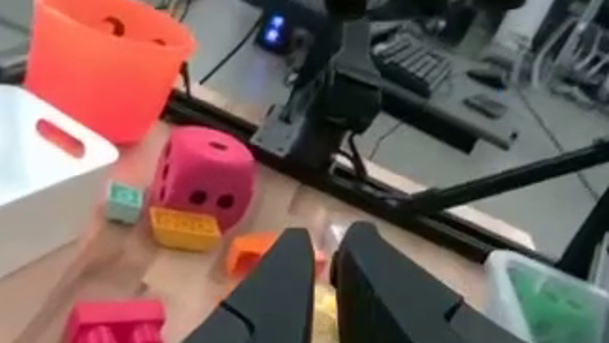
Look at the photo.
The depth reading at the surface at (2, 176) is 0.517m.
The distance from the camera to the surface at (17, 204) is 0.395m.
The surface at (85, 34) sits 0.576m from the camera.
